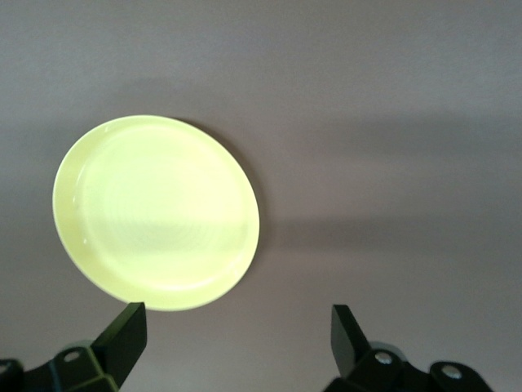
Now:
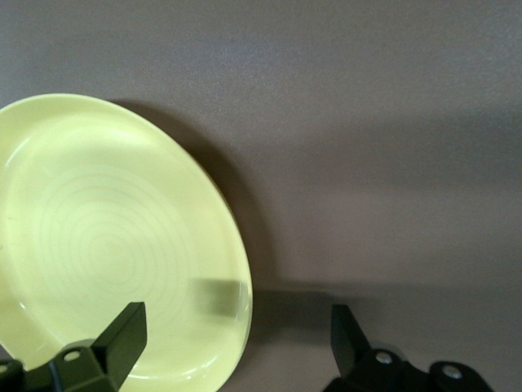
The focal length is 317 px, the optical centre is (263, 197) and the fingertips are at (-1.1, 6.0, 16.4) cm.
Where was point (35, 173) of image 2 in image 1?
[109, 162]
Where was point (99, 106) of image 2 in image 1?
[161, 121]
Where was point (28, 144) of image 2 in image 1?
[106, 144]
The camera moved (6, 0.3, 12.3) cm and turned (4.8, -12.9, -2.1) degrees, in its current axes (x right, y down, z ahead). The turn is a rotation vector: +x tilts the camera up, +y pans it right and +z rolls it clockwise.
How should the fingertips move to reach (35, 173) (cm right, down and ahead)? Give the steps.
Same point in image 1: (109, 162)
Lens distortion: small
Corrected for the turn = (109, 162) rotated by (-4.8, 12.9, 2.1) degrees = (191, 187)
Parallax in x = 191 − 35 = 156 px
Pixels from centre = 191 − 263 = -72 px
Depth = (focal length × move right − pixels from centre × move ahead) / parallax = (317 × 6 − (-72) × 12.3) / 156 = (1902 − (-885.6)) / 156 = 2787.6 / 156 = 17.9 cm
Right of the camera = (x − centre x) × depth / focal length = (35 − 263) × 17.9 / 317 = -12.9 cm
Down from the camera = (y − centre y) × depth / focal length = (173 − 197) × 17.9 / 317 = -1.4 cm
From the fingertips = (right, down, depth) − fingertips = (-12.9, -1.4, 17.9) − (-1.1, 6.0, 16.4) = (-11.8, -7.4, 1.5) cm
Is that point where the fingertips would close? no
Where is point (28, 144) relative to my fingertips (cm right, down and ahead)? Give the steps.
Same point in image 1: (106, 144)
Lens distortion: small
Corrected for the turn = (106, 144) rotated by (-4.8, 12.9, 2.1) degrees = (190, 170)
Parallax in x = 190 − 28 = 162 px
Pixels from centre = 190 − 263 = -73 px
Depth = (focal length × move right − pixels from centre × move ahead) / parallax = (317 × 6 − (-73) × 12.3) / 162 = (1902 − (-897.9)) / 162 = 2799.9 / 162 = 17.3 cm
Right of the camera ≈ -13.0 cm
Down from the camera ≈ -2.9 cm
From the fingertips = (right, down, depth) − fingertips = (-13.0, -2.9, 17.3) − (-1.1, 6.0, 16.4) = (-11.9, -8.9, 0.9) cm
Is that point where the fingertips would close? no
